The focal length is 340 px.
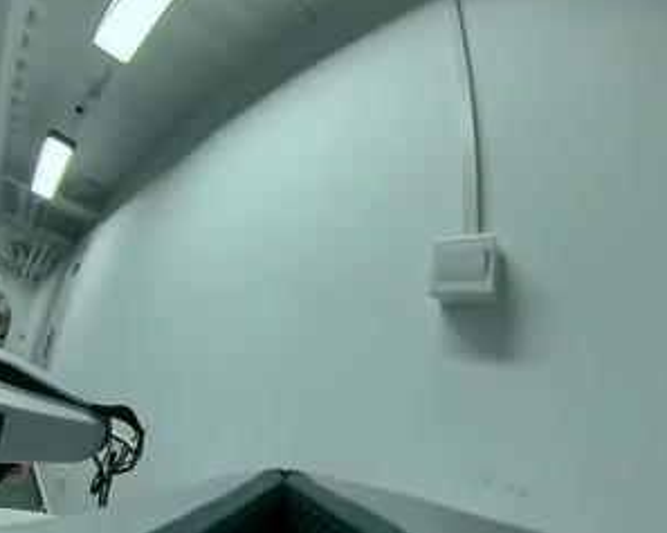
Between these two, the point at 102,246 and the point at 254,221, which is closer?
the point at 254,221

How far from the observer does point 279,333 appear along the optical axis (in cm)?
65.1

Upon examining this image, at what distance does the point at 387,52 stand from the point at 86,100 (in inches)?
79.18

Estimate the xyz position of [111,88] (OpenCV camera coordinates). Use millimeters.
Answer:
(-1287, -1114, 1689)

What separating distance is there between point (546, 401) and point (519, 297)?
5.20 inches

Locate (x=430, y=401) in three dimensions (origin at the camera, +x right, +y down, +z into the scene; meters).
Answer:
(0.132, 0.176, 0.425)

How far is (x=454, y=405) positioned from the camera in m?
0.403

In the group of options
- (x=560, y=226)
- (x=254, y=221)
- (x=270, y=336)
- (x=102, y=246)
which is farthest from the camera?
(x=102, y=246)

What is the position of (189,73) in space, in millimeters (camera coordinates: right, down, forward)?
(-724, -1043, 1596)

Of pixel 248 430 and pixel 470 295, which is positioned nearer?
pixel 470 295

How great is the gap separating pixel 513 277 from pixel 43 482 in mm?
2520

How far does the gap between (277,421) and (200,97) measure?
1.834 metres

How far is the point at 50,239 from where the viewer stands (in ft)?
10.901

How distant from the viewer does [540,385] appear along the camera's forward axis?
1.167 ft

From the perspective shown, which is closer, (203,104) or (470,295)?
(470,295)

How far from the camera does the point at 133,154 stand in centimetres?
226.0

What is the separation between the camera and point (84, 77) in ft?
5.249

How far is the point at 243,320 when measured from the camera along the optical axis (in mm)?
741

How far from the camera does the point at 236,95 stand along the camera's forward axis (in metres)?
1.450

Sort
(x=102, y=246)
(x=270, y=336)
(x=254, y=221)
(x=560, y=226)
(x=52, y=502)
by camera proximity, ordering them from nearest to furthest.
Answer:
(x=560, y=226) → (x=270, y=336) → (x=254, y=221) → (x=52, y=502) → (x=102, y=246)

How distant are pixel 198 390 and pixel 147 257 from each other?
872 millimetres

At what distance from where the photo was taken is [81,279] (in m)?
2.289

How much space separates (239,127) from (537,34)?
3.395 feet
